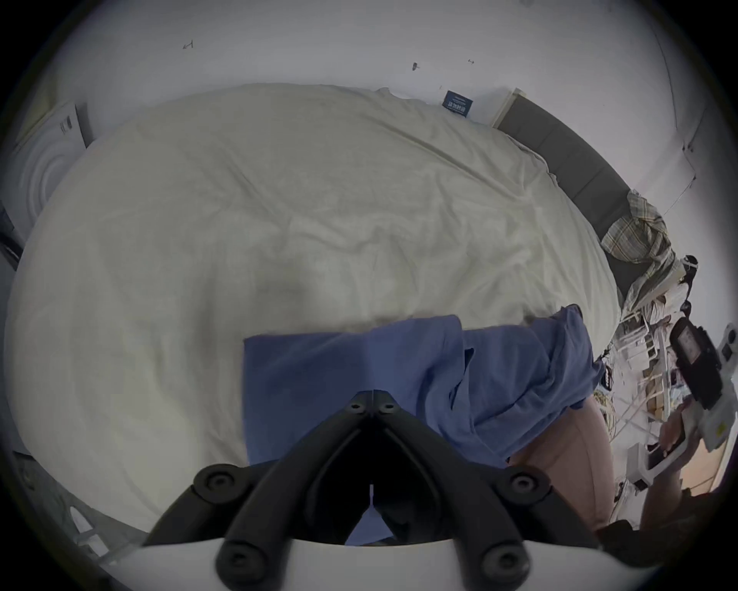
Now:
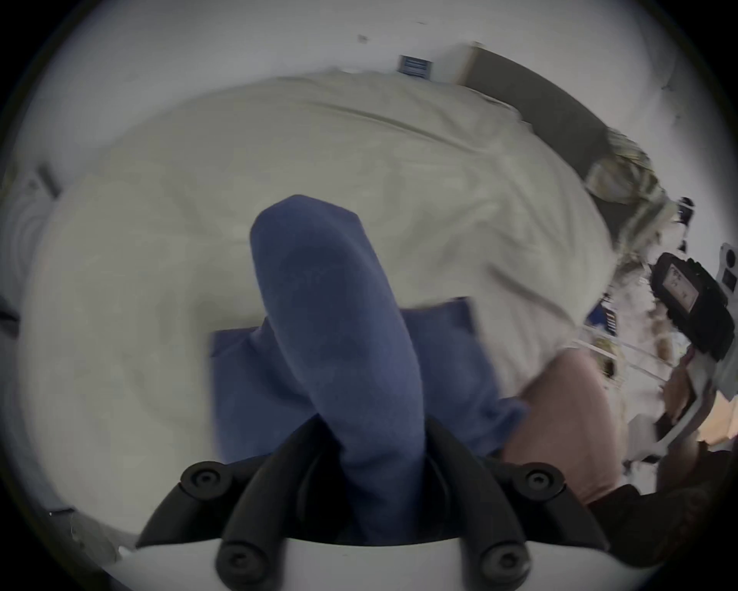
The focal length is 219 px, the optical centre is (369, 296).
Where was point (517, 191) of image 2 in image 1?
[545, 242]
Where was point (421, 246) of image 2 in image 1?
[470, 278]
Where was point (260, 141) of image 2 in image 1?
[321, 140]
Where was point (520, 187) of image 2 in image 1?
[548, 238]
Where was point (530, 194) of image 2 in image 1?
[555, 246]
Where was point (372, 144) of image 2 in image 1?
[427, 171]
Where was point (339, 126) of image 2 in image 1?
[397, 146]
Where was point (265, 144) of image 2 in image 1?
[326, 144]
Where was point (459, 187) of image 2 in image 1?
[500, 229]
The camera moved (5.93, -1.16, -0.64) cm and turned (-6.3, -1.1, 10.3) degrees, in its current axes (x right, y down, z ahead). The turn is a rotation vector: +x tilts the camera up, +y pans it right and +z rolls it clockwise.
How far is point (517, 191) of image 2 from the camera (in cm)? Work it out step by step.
In image 1: (545, 242)
Lens distortion: too large to triangulate
Estimated depth ~ 35.1 cm
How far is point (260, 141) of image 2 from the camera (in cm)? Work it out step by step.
In image 1: (321, 140)
Lens distortion: too large to triangulate
Estimated depth ~ 27.6 cm
